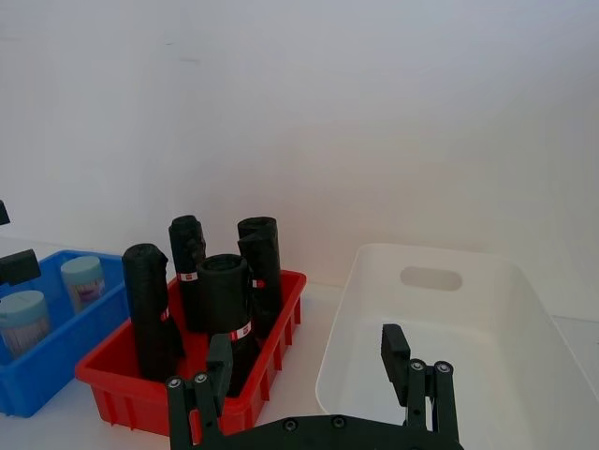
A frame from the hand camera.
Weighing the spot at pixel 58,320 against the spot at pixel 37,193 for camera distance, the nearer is the spot at pixel 58,320.
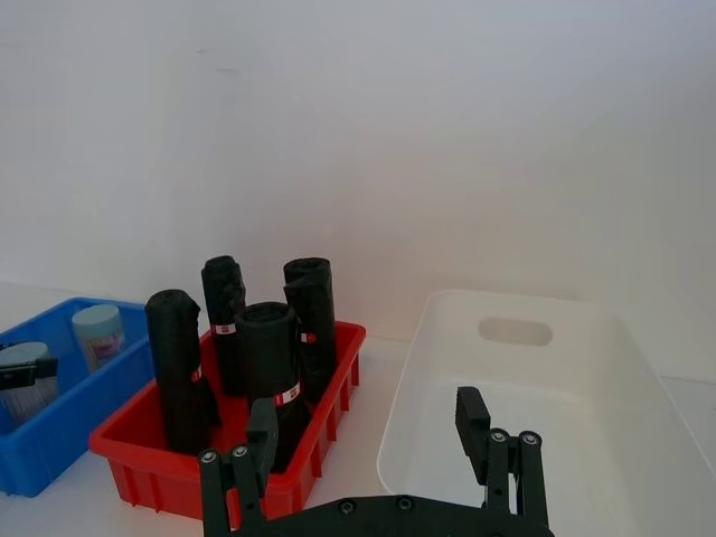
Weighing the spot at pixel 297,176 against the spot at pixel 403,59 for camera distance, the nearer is the spot at pixel 403,59.
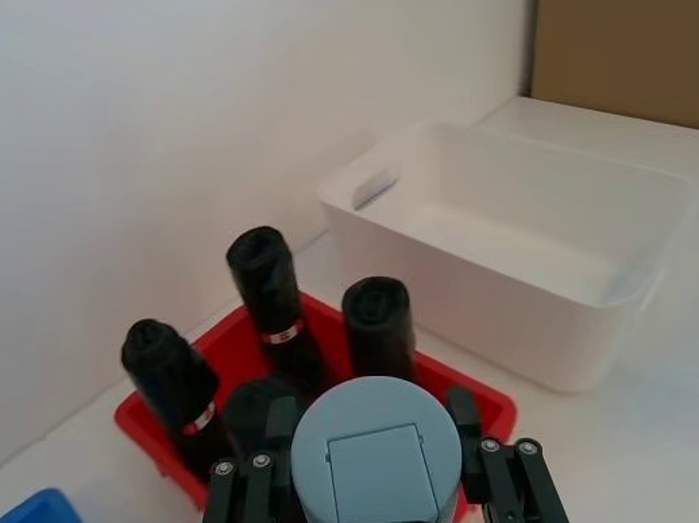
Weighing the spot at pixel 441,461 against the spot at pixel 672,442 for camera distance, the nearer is the spot at pixel 441,461.
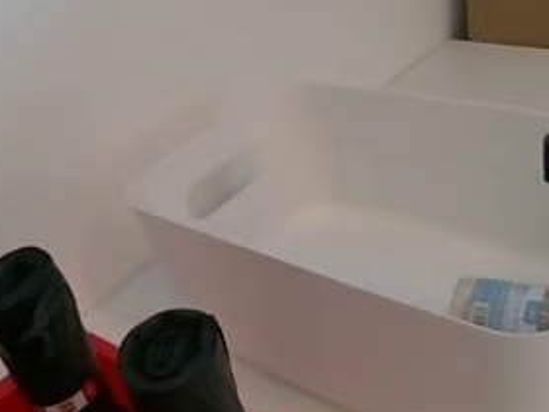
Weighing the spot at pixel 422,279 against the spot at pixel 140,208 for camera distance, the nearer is the spot at pixel 140,208.
